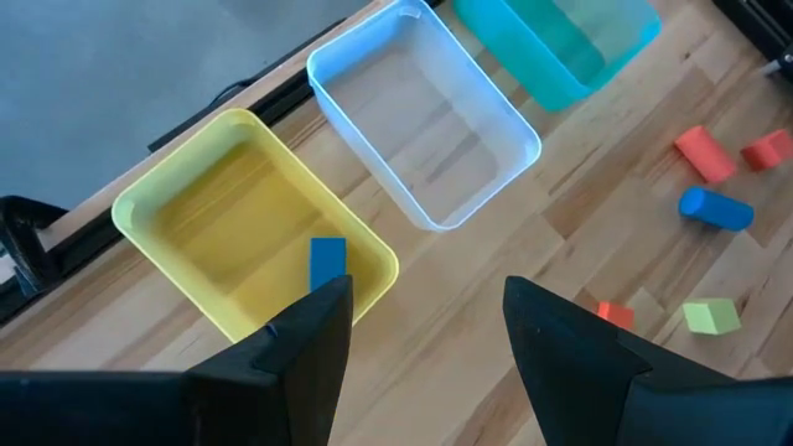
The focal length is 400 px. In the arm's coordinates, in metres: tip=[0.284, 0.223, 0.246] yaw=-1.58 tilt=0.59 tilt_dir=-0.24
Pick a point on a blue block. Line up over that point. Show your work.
Blue block: at (328, 248)
Going straight down, the gripper lands at: (369, 310)
Error right in the picture ≈ -0.036 m
Error up in the picture ≈ 0.051 m
Picture right, in the arm's axes = (cos(yaw), sin(yaw)) = (cos(-1.58), sin(-1.58)) = (-0.009, -1.000)
Picture up, in the arm's axes = (-sin(yaw), cos(yaw)) = (1.000, -0.009)
Move = error right · picture right + error up · picture up = -0.036 · (-0.009, -1.000) + 0.051 · (1.000, -0.009) = (0.051, 0.036) m
New position = tip + move = (0.284, 0.223) + (0.051, 0.036) = (0.335, 0.259) m
Length of the move = √(0.051² + 0.036²) = 0.062 m
Already lined up (within 0.02 m)? 0.062 ≥ 0.02, so no
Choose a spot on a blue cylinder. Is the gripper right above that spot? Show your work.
Blue cylinder: at (711, 208)
Going straight down, the gripper lands at: (369, 310)
Error right in the picture ≈ 0.349 m
Error up in the picture ≈ 0.100 m
Picture right, in the arm's axes = (cos(yaw), sin(yaw)) = (cos(-1.58), sin(-1.58)) = (-0.009, -1.000)
Picture up, in the arm's axes = (-sin(yaw), cos(yaw)) = (1.000, -0.009)
Move = error right · picture right + error up · picture up = 0.349 · (-0.009, -1.000) + 0.100 · (1.000, -0.009) = (0.097, -0.350) m
New position = tip + move = (0.284, 0.223) + (0.097, -0.350) = (0.381, -0.127) m
Length of the move = √(0.097² + (-0.350)²) = 0.363 m
Lined up (within 0.02 m)? 0.363 ≥ 0.02, so no
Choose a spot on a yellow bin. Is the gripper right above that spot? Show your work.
Yellow bin: at (224, 212)
Going straight down, the gripper lands at: (369, 310)
Error right in the picture ≈ -0.129 m
Error up in the picture ≈ 0.085 m
Picture right, in the arm's axes = (cos(yaw), sin(yaw)) = (cos(-1.58), sin(-1.58)) = (-0.009, -1.000)
Picture up, in the arm's axes = (-sin(yaw), cos(yaw)) = (1.000, -0.009)
Move = error right · picture right + error up · picture up = -0.129 · (-0.009, -1.000) + 0.085 · (1.000, -0.009) = (0.086, 0.128) m
New position = tip + move = (0.284, 0.223) + (0.086, 0.128) = (0.370, 0.351) m
Length of the move = √(0.086² + 0.128²) = 0.154 m
Lined up (within 0.02 m)? 0.154 ≥ 0.02, so no
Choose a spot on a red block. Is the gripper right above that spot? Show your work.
Red block: at (621, 314)
Going straight down, the gripper lands at: (369, 310)
Error right in the picture ≈ 0.242 m
Error up in the picture ≈ -0.005 m
Picture right, in the arm's axes = (cos(yaw), sin(yaw)) = (cos(-1.58), sin(-1.58)) = (-0.009, -1.000)
Picture up, in the arm's axes = (-sin(yaw), cos(yaw)) = (1.000, -0.009)
Move = error right · picture right + error up · picture up = 0.242 · (-0.009, -1.000) + (-0.005) · (1.000, -0.009) = (-0.007, -0.242) m
New position = tip + move = (0.284, 0.223) + (-0.007, -0.242) = (0.277, -0.019) m
Length of the move = √((-0.007)² + (-0.242)²) = 0.242 m
Lined up (within 0.02 m)? 0.242 ≥ 0.02, so no
